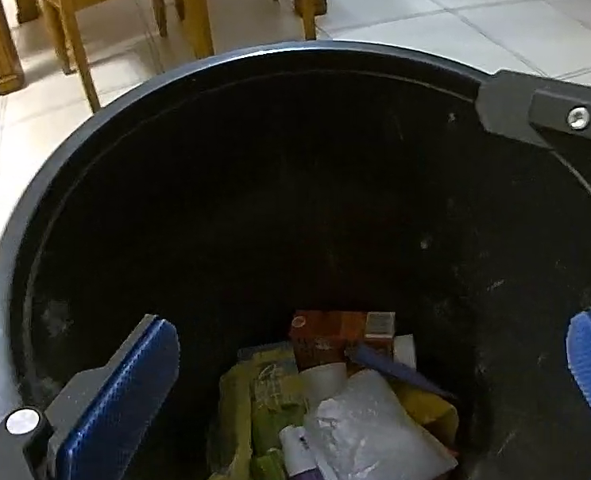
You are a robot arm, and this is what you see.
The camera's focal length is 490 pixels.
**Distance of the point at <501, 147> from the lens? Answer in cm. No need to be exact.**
26 cm

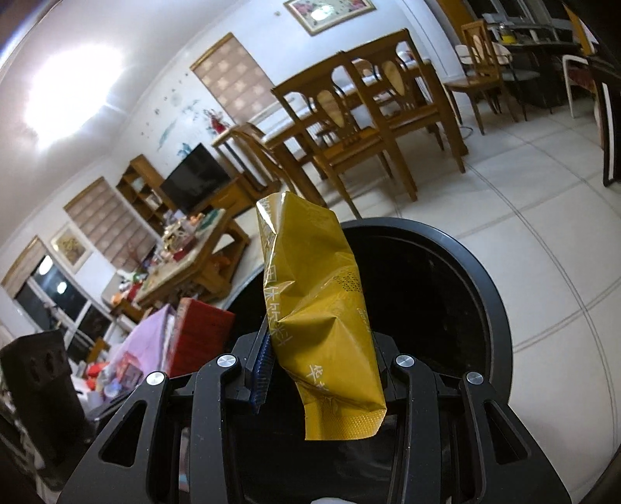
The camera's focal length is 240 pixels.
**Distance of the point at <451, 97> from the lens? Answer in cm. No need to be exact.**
175 cm

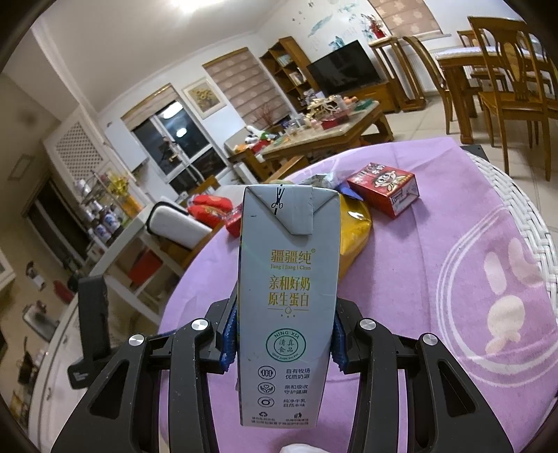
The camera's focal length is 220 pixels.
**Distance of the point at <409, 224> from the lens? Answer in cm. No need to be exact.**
21 cm

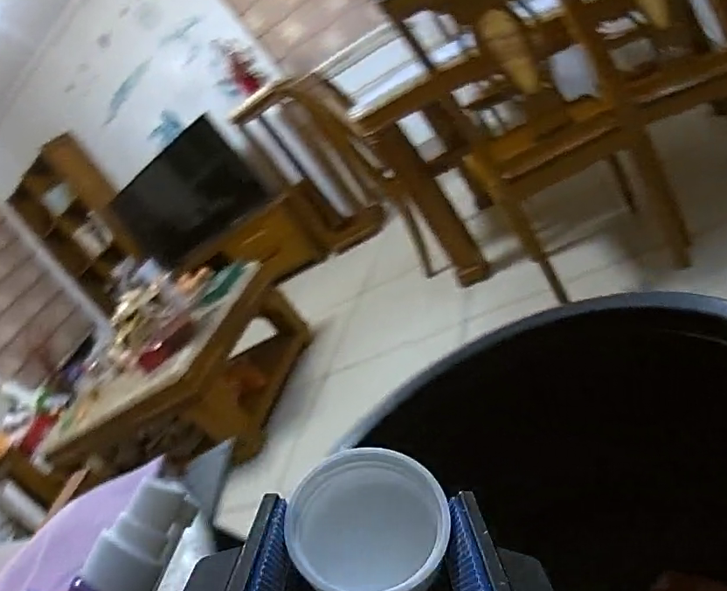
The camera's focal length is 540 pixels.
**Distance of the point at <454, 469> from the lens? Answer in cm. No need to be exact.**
30 cm

